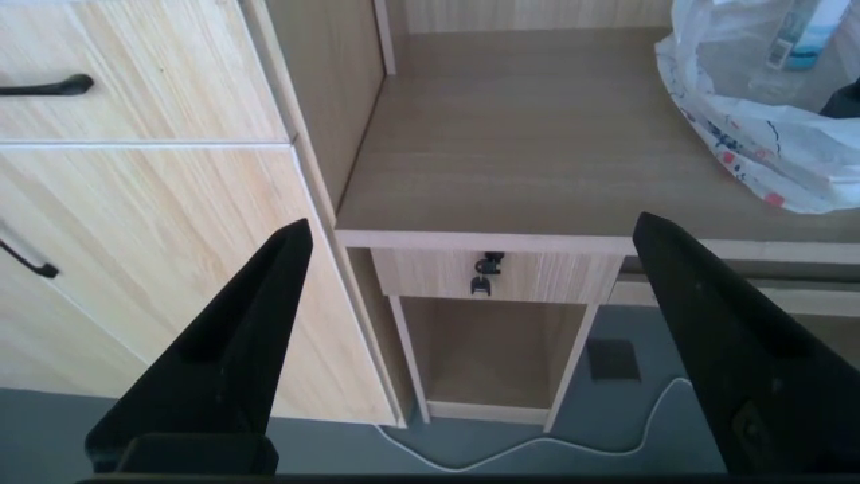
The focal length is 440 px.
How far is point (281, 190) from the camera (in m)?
0.410
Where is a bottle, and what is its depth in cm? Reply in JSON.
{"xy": [777, 74], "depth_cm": 51.3}
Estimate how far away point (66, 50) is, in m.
0.324
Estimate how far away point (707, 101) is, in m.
0.435
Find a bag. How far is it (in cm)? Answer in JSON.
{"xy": [786, 148], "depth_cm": 38.6}
